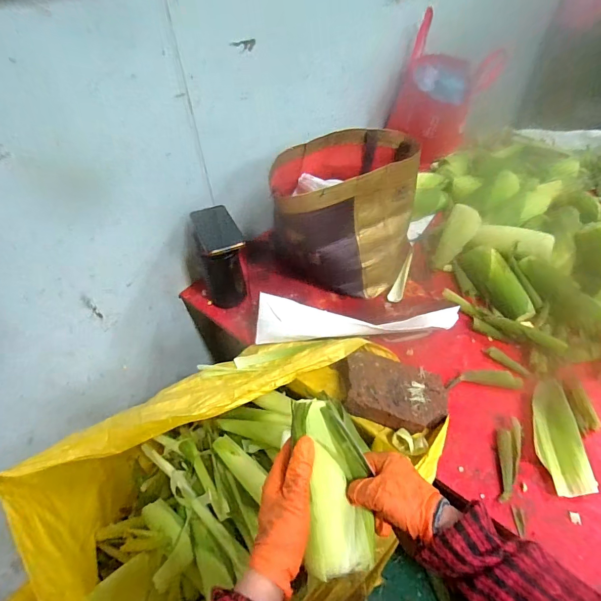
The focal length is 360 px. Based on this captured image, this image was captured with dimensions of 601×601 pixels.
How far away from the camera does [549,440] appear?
60.1cm

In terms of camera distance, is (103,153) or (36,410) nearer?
(103,153)

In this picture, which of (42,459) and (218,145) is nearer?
(42,459)

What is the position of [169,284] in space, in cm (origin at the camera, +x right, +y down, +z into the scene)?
(-30.1, -3.7, 83.0)

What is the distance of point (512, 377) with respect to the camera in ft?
2.261

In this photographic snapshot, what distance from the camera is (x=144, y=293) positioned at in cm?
78.7

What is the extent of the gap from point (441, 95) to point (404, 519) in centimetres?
129.6

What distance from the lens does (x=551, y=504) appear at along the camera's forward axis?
54.7 cm

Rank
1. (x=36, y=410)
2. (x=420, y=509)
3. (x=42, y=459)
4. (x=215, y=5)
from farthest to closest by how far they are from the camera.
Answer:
1. (x=36, y=410)
2. (x=215, y=5)
3. (x=42, y=459)
4. (x=420, y=509)

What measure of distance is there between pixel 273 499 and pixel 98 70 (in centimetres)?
64.0

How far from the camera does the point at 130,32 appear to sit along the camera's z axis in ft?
1.802

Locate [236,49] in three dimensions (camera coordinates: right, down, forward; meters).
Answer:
(-0.125, -0.489, 0.705)

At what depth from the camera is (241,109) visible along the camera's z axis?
781 millimetres

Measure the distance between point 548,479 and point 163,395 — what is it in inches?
26.77

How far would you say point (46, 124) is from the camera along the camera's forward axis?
0.517 meters

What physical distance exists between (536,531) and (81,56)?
946 millimetres

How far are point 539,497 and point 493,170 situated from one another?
38.74 inches

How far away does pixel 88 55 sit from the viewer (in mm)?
526

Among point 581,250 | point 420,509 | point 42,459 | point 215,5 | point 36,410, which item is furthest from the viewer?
point 581,250

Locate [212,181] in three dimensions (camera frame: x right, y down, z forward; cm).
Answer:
(-19.3, -26.1, 79.5)

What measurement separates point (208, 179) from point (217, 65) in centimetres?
21.3

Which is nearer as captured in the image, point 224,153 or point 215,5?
point 215,5

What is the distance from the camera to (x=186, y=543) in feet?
1.907
